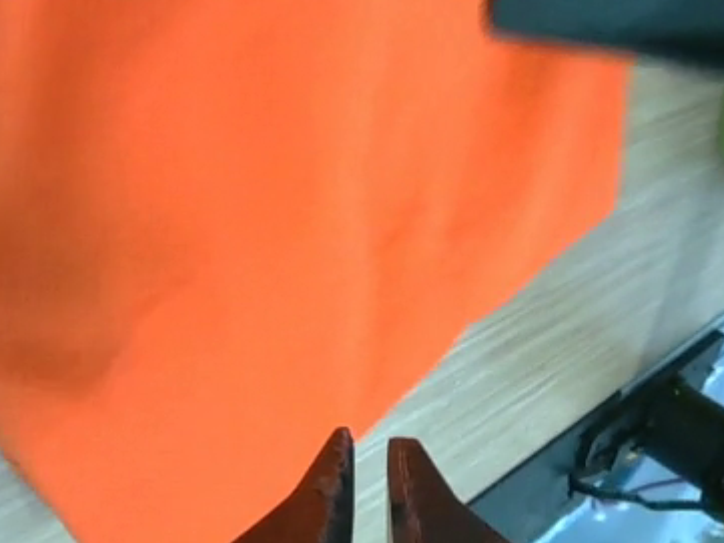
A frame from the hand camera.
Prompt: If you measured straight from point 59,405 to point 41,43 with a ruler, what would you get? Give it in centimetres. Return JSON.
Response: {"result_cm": 7.3}

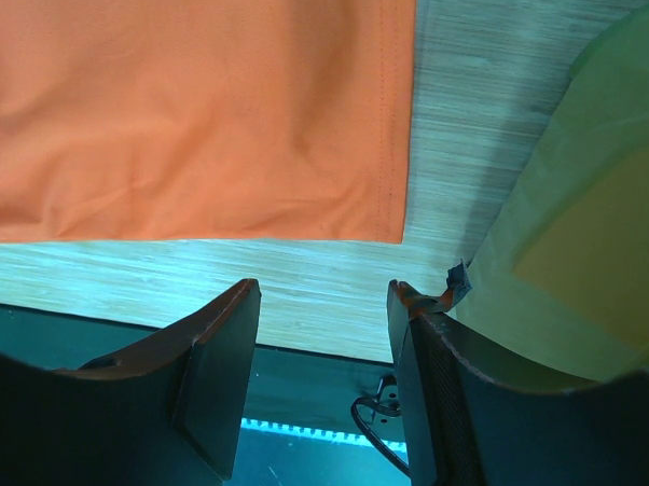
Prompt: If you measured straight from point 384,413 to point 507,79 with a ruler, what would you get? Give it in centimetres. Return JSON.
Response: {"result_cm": 29.8}

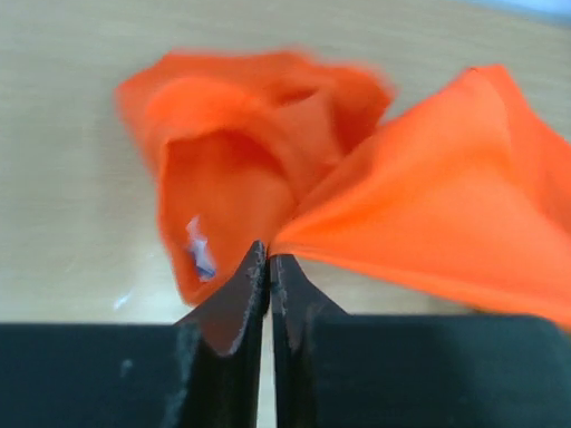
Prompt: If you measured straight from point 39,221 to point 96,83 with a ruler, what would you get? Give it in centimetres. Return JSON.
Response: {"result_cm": 15.8}

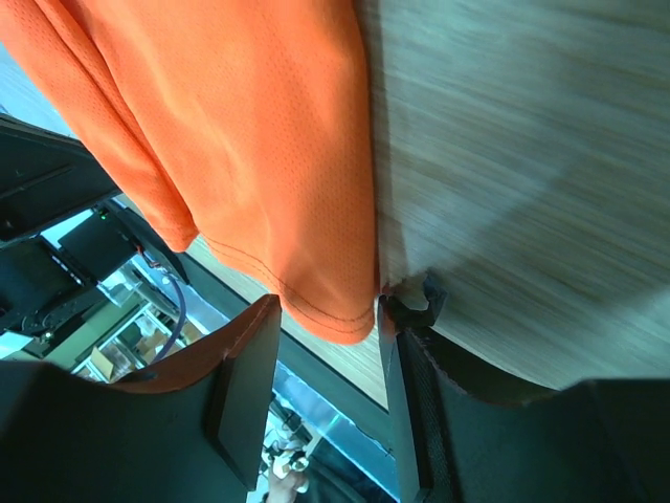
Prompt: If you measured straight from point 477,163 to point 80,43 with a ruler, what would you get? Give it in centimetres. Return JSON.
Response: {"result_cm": 13.5}

